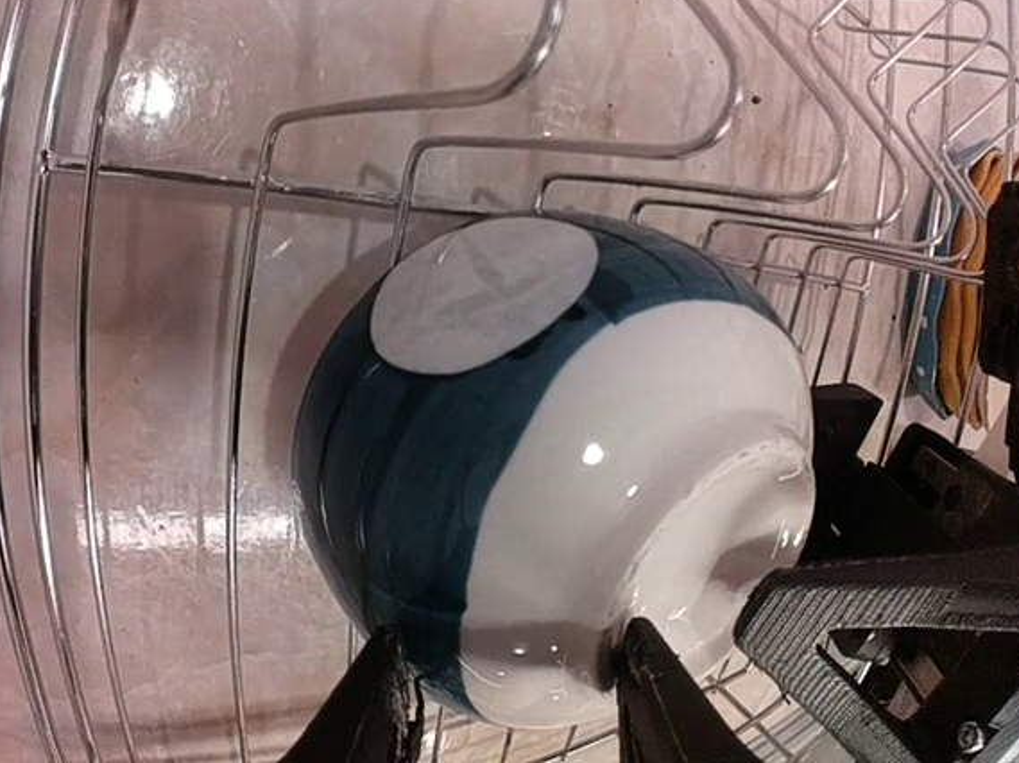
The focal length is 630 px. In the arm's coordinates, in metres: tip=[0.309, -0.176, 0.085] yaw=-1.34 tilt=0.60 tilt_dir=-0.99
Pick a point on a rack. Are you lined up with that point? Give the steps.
Rack: at (901, 72)
Spot straight below the gripper: (510, 647)
Error right in the picture ≈ 0.308 m
Error up in the picture ≈ 0.133 m
Picture right, in the arm's axes = (cos(yaw), sin(yaw)) = (cos(-1.34), sin(-1.34)) = (0.229, -0.973)
Picture up, in the arm's axes = (-sin(yaw), cos(yaw)) = (0.973, 0.229)
Move = error right × picture right + error up × picture up = 0.308 × (0.229, -0.973) + 0.133 × (0.973, 0.229) = (0.200, -0.269) m
New position = tip + move = (0.309, -0.176) + (0.200, -0.269) = (0.509, -0.445) m
Distance to move = √(0.200² + (-0.269)²) = 0.335 m
Lined up (within 0.02 m)? 0.335 ≥ 0.02, so no
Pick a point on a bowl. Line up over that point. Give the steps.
Bowl: at (556, 439)
Spot straight below the gripper: (510, 647)
Error right in the picture ≈ 0.006 m
Error up in the picture ≈ 0.037 m
Picture right, in the arm's axes = (cos(yaw), sin(yaw)) = (cos(-1.34), sin(-1.34)) = (0.229, -0.973)
Picture up, in the arm's axes = (-sin(yaw), cos(yaw)) = (0.973, 0.229)
Move = error right × picture right + error up × picture up = 0.006 × (0.229, -0.973) + 0.037 × (0.973, 0.229) = (0.037, 0.003) m
New position = tip + move = (0.309, -0.176) + (0.037, 0.003) = (0.346, -0.173) m
Distance to move = √(0.037² + 0.003²) = 0.037 m
Lined up to begin with (within 0.02 m)? 0.037 ≥ 0.02, so no
